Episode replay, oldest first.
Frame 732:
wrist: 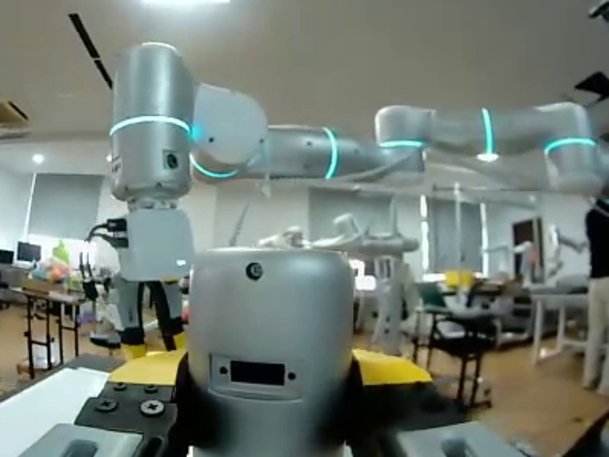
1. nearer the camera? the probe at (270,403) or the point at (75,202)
The probe at (270,403) is in front.
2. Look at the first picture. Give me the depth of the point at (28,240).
Approximately 3.82 m.
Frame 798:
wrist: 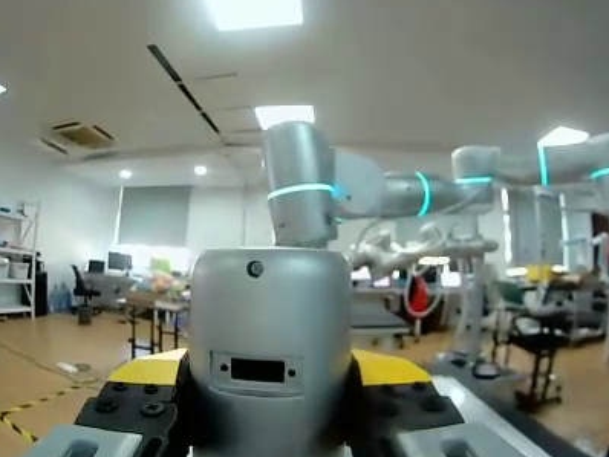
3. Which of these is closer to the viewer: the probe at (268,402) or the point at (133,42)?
It's the probe at (268,402).
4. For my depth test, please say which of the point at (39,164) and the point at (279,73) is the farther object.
The more distant is the point at (39,164).
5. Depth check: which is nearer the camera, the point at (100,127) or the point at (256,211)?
The nearer one is the point at (100,127).
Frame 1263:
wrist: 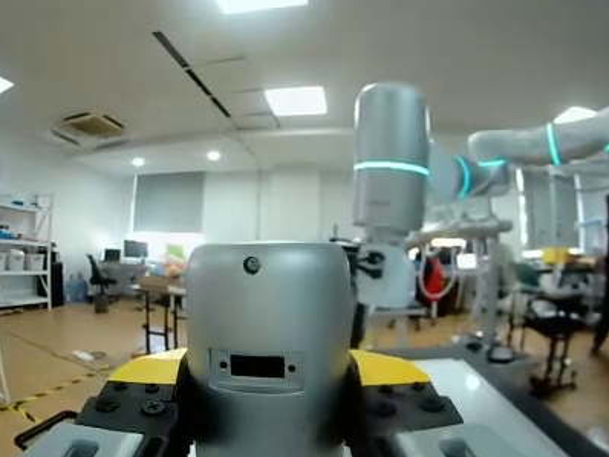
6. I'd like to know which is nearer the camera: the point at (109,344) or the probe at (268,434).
The probe at (268,434).
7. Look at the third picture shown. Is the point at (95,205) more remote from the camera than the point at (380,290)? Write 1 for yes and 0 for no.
1
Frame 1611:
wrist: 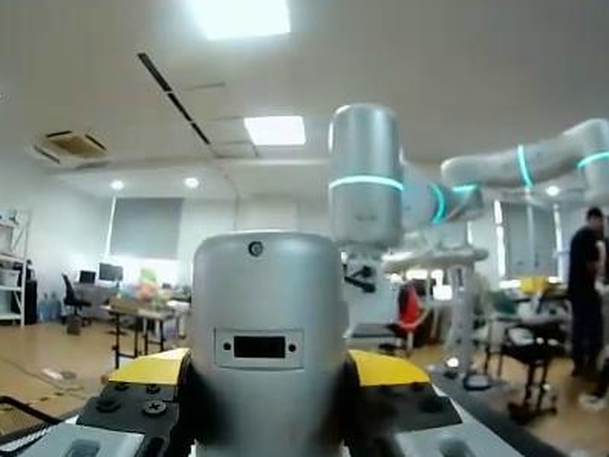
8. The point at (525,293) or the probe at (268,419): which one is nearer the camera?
The nearer one is the probe at (268,419).
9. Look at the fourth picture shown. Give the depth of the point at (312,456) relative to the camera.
It's about 0.08 m away.
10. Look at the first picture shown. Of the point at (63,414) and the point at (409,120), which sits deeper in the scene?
My answer is the point at (409,120).
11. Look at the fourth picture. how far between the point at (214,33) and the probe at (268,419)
I'd say 2.27 m.
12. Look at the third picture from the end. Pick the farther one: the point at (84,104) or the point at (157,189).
It would be the point at (157,189).
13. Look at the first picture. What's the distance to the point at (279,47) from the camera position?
2.22 m from the camera.
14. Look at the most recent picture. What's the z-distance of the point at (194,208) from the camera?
5.17 m or so.
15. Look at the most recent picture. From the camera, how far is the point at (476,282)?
It's about 2.22 m away.
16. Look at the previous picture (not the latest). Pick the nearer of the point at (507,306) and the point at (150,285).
The point at (150,285) is closer.
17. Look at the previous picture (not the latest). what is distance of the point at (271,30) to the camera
Estimated at 2.11 m.
